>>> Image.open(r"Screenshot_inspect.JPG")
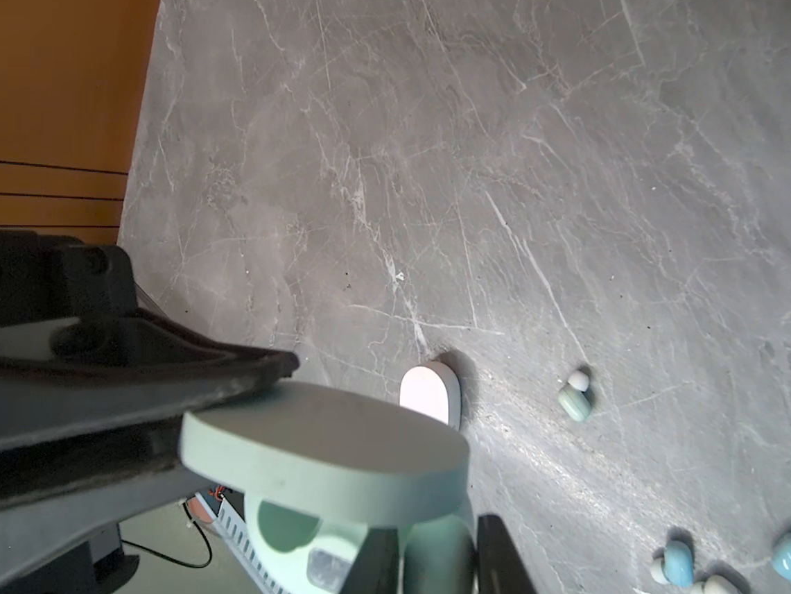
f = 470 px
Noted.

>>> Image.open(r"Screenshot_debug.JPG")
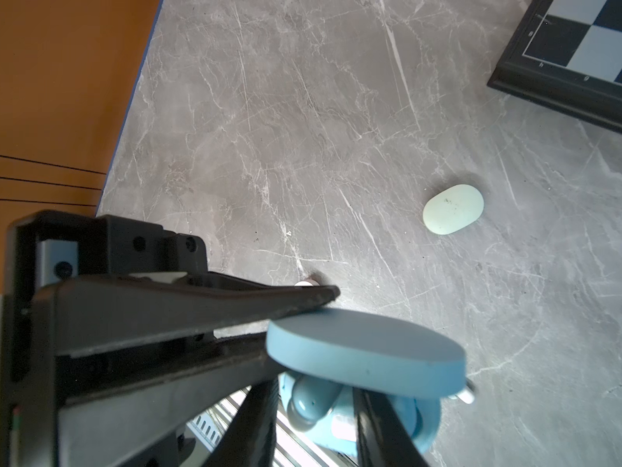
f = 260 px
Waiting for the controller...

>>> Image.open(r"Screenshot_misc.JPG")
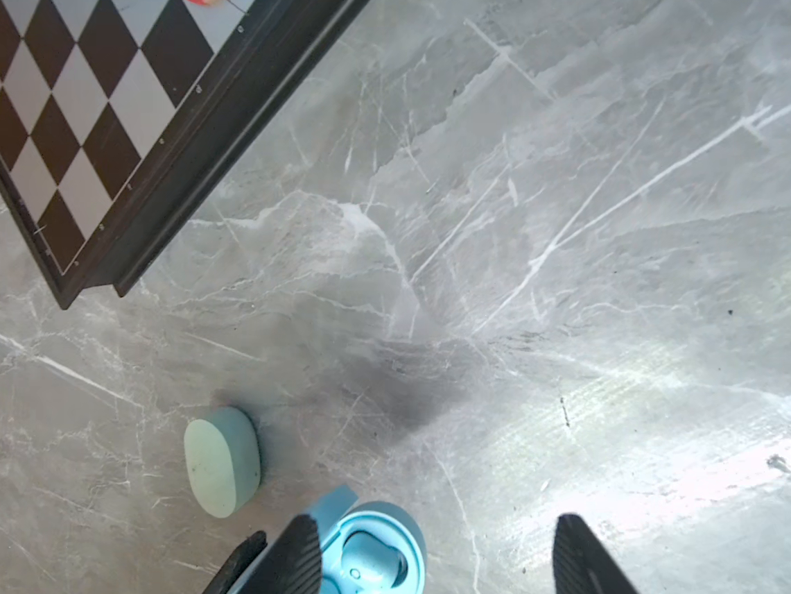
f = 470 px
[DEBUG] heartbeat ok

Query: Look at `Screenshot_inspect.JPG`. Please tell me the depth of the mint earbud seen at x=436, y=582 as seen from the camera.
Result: About 0.086 meters.
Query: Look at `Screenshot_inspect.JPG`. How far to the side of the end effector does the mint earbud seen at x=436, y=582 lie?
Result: Right: 0.001 meters.
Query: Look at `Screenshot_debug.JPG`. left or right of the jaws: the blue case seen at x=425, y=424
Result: Right.
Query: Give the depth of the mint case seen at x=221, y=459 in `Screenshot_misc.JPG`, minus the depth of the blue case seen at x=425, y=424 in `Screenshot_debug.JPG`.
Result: 0.182 meters.
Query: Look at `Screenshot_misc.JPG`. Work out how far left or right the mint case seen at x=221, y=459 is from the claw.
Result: Left: 0.122 meters.
